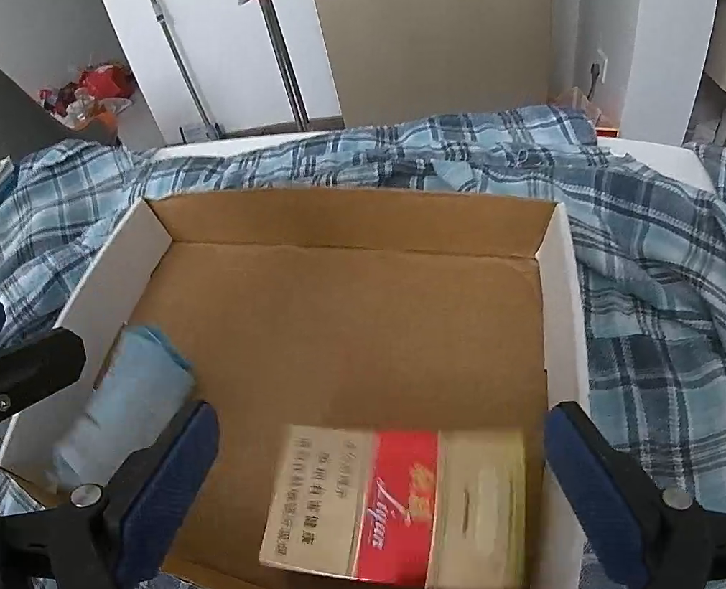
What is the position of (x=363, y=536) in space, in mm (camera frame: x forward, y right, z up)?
(133, -1, -82)

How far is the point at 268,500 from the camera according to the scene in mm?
167

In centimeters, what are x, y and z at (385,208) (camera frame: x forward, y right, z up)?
(21.7, 1.1, 4.3)

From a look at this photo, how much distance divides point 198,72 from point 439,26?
41.69 inches

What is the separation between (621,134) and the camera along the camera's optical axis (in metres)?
1.058

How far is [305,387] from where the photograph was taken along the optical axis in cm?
19.8

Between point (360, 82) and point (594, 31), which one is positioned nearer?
point (360, 82)

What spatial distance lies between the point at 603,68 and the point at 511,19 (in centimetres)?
49.7

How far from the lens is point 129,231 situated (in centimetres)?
23.6

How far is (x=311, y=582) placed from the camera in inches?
5.66

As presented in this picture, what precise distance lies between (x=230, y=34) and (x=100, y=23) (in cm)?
204.1

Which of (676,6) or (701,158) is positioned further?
(676,6)

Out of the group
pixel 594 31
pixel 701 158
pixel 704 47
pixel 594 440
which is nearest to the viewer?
pixel 594 440

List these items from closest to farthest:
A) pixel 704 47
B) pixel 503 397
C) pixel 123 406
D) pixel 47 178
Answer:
pixel 123 406 < pixel 503 397 < pixel 47 178 < pixel 704 47

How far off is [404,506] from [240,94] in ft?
5.625

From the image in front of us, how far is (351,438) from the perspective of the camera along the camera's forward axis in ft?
0.519

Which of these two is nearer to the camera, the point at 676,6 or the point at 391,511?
the point at 391,511

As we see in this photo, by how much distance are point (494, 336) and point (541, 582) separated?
0.367ft

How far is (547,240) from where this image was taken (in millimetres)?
199

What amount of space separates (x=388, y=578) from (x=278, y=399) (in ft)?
0.320

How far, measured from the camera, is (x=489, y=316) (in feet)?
0.668

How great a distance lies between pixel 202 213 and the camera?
24.8 cm

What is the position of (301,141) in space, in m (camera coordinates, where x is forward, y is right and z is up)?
(0.306, -0.045, 0.111)
